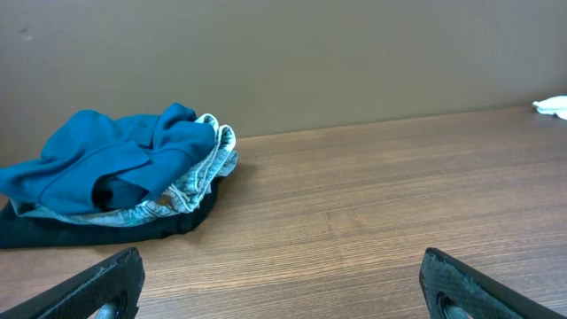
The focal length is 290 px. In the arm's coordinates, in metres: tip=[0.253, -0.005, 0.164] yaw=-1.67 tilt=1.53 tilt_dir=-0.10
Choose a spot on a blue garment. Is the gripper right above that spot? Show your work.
Blue garment: pixel (143, 149)
Going straight down, the gripper lands: below the image
Offset right in the image ≈ -0.191 m
Offset up in the image ≈ 0.270 m
Image right, in the arm's axes = (cos(yaw), sin(yaw)) = (cos(-1.67), sin(-1.67)) = (-0.099, -0.995)
Image up, in the arm's axes = (-sin(yaw), cos(yaw)) = (0.995, -0.099)
Move = offset right · image right + offset up · image up = -0.191 · (-0.099, -0.995) + 0.270 · (0.995, -0.099) = (0.288, 0.163) m
Goal = tip + move = (0.253, -0.005) + (0.288, 0.163) = (0.541, 0.158) m
Length of the move = √(0.288² + 0.163²) = 0.331 m
Lined up (within 0.02 m)? 0.331 ≥ 0.02, so no
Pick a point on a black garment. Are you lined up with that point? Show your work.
Black garment: pixel (27, 231)
Going straight down, the gripper lands: below the image
Offset right in the image ≈ -0.339 m
Offset up in the image ≈ 0.208 m
Image right, in the arm's axes = (cos(yaw), sin(yaw)) = (cos(-1.67), sin(-1.67)) = (-0.099, -0.995)
Image up, in the arm's axes = (-sin(yaw), cos(yaw)) = (0.995, -0.099)
Move = offset right · image right + offset up · image up = -0.339 · (-0.099, -0.995) + 0.208 · (0.995, -0.099) = (0.241, 0.317) m
Goal = tip + move = (0.253, -0.005) + (0.241, 0.317) = (0.494, 0.312) m
Length of the move = √(0.241² + 0.317²) = 0.398 m
Lined up (within 0.02 m)? 0.398 ≥ 0.02, so no
